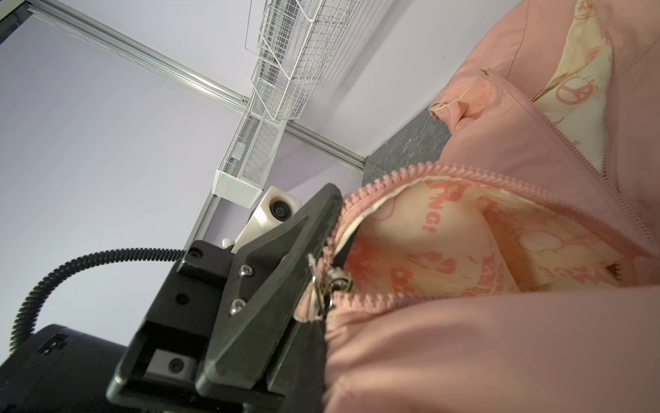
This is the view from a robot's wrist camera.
Need depth of the point at (185, 361) from the camera. A rough figure will do. Say it as you would aloud. One hundred millimetres.
Need depth of the point at (104, 77) from the camera. A rough figure will do. Say it as you would aloud. Five hundred eighty-one millimetres.
Need depth of the point at (327, 160) from the camera. A rough figure will do. Say it as you would aloud. Eight hundred seven millimetres.
